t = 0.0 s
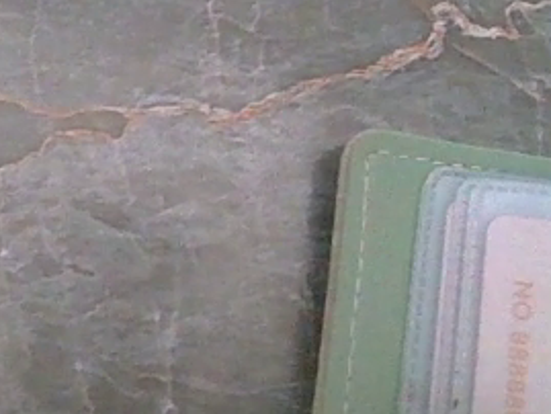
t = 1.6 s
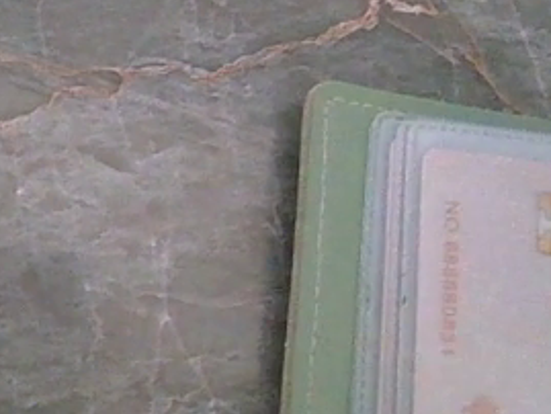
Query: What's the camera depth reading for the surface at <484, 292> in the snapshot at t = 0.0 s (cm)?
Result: 12 cm.
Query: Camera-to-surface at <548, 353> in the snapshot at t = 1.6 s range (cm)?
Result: 15 cm.
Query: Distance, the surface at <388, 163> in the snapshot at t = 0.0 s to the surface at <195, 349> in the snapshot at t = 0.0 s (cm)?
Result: 4 cm.
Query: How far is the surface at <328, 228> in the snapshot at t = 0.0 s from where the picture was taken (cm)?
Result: 13 cm.
